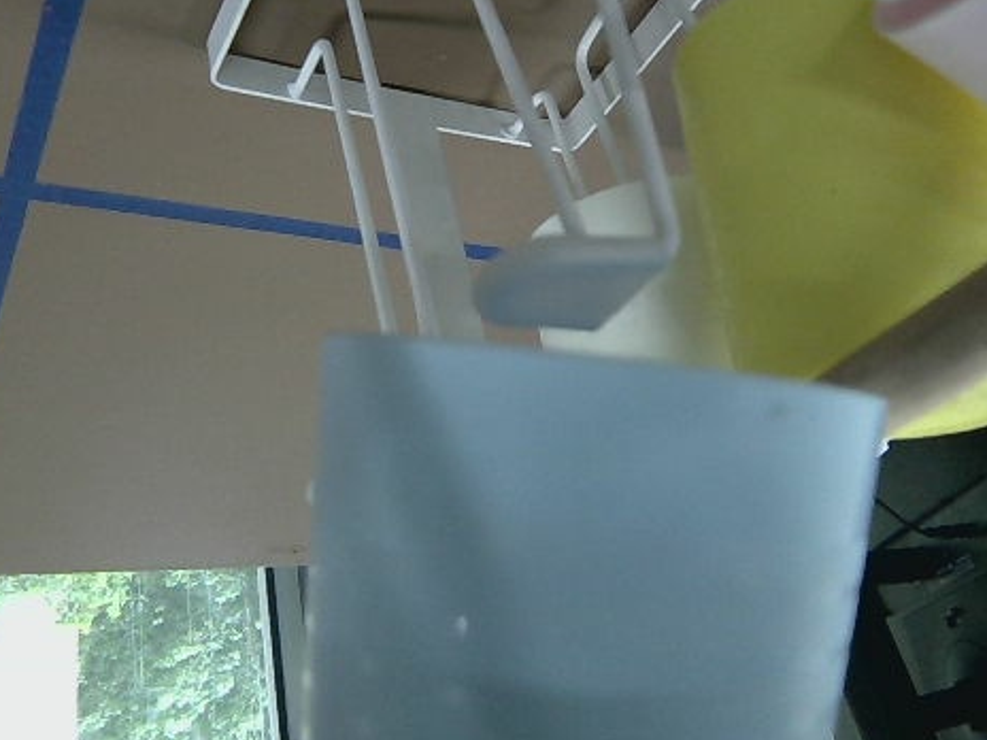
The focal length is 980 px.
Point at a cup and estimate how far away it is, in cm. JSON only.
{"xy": [586, 558], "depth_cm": 10.5}
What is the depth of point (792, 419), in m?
0.107
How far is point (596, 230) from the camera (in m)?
0.246
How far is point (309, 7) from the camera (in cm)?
28.7
